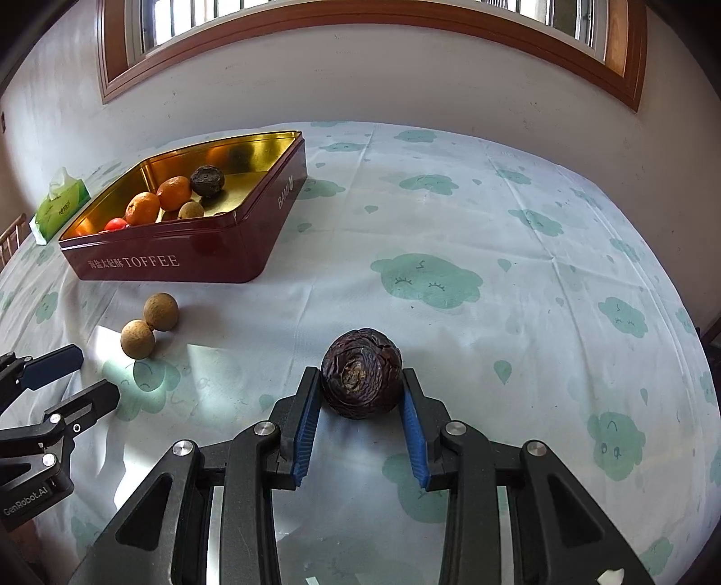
Give the depth of the point at (215,195) relative to the camera. (in centimeters) Number only.

25.2

Give the depth of the point at (590,219) relative to the camera. (in centimeters) Number only.

25.9

Give the depth of the point at (519,158) relative to the camera. (in centimeters) Number only.

36.0

Give the depth of the point at (482,267) relative to the camera. (in centimeters) Number only.

18.3

Give the depth of the point at (367,258) relative to the camera. (in centimeters) Number only.

18.5

